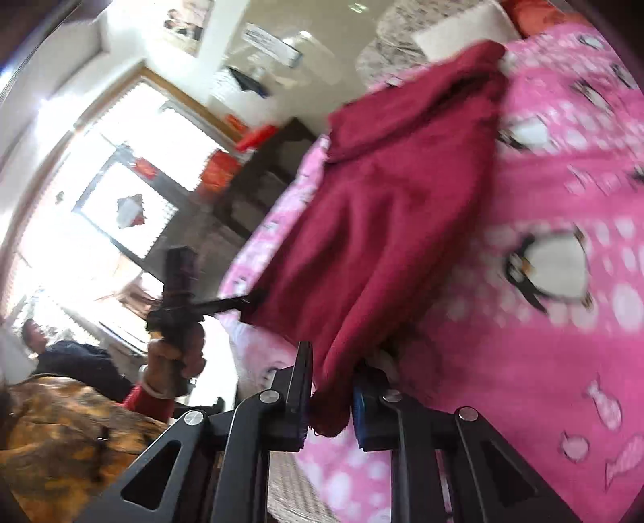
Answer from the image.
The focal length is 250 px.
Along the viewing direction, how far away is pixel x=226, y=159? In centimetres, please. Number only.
177.4

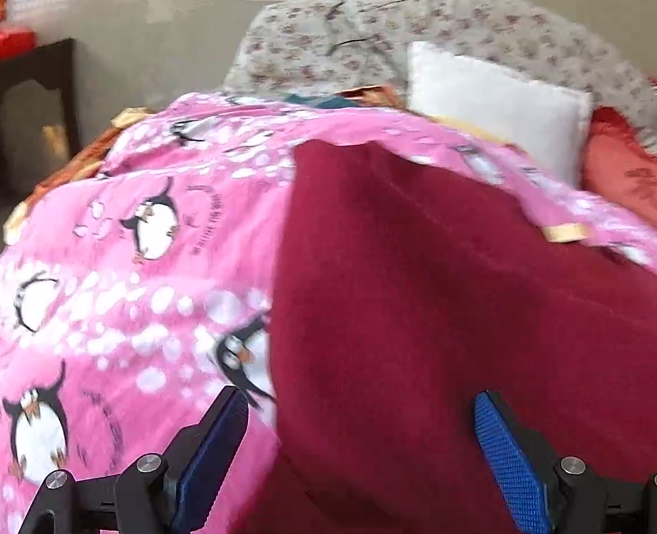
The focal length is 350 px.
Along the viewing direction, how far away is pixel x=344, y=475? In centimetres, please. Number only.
10.2

